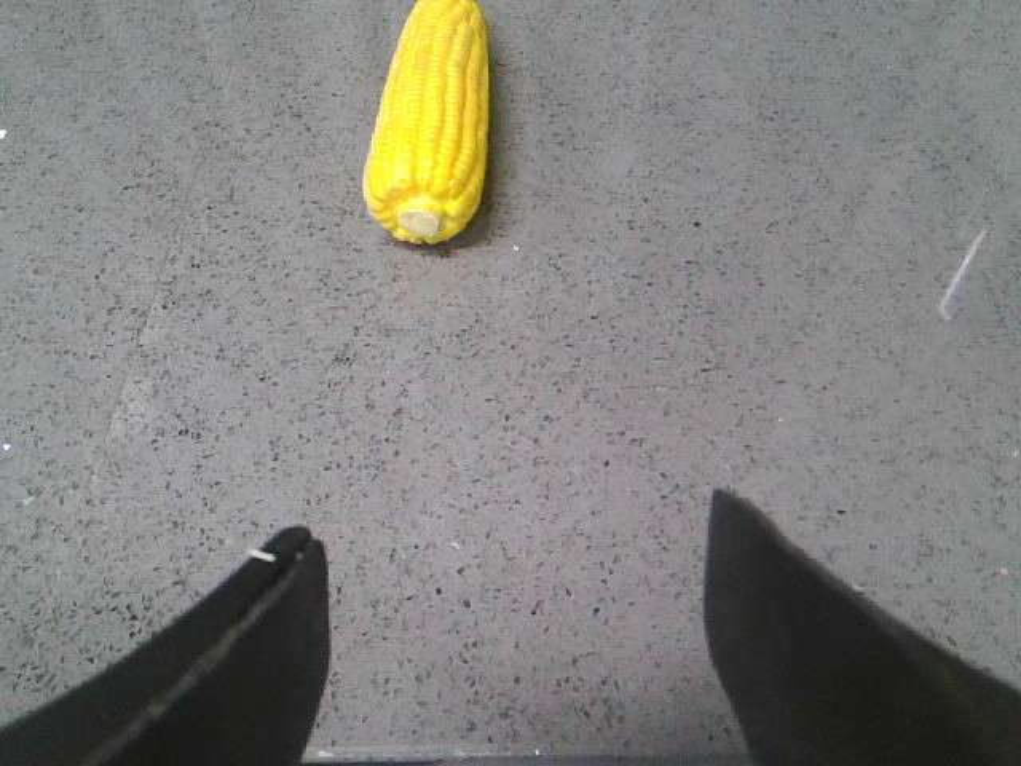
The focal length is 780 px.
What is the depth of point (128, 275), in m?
0.346
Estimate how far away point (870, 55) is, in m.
0.435
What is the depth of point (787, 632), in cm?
8.9
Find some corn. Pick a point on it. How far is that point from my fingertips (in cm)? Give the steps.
Where the fingertips would meet: pixel (525, 580), depth ≈ 11.7 cm
Corn: pixel (426, 155), depth ≈ 32.3 cm
Forward = object depth − fingertip depth = 32.3 − 11.7 = 20.6 cm
Right of the fingertips ≈ -3.5 cm
Down from the fingertips ≈ -11.8 cm
Total distance = √(forward² + right² + down²) = √(20.6² + (-3.5)² + (-11.8)²) = 24.0 cm
